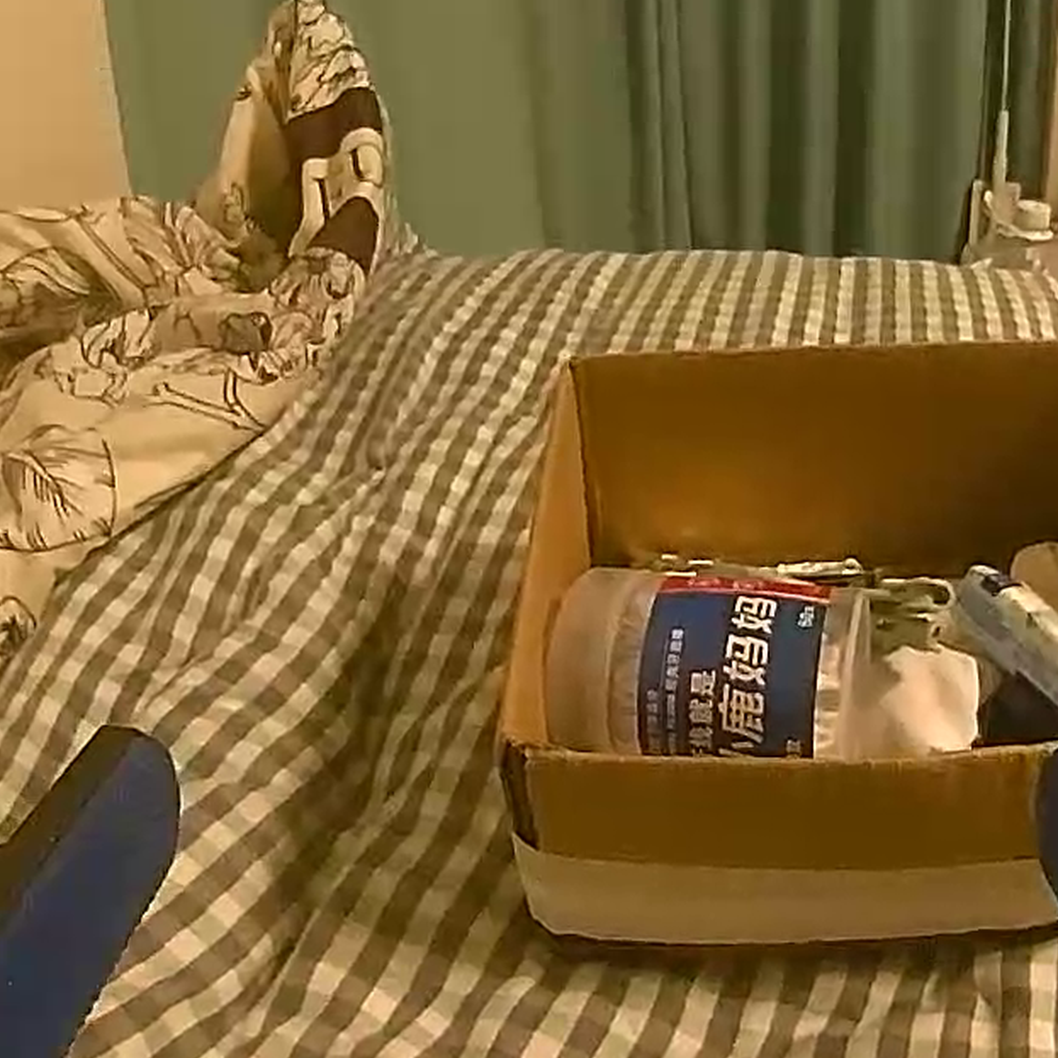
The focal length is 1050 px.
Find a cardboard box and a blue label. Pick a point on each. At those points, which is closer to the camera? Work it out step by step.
Cardboard box: at (895, 455), depth ≈ 40.7 cm
Blue label: at (725, 671), depth ≈ 27.9 cm
Comparison: 27.9 < 40.7
Answer: blue label
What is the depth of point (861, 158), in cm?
222.5
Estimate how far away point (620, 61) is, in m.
2.19
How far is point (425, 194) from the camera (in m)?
1.38
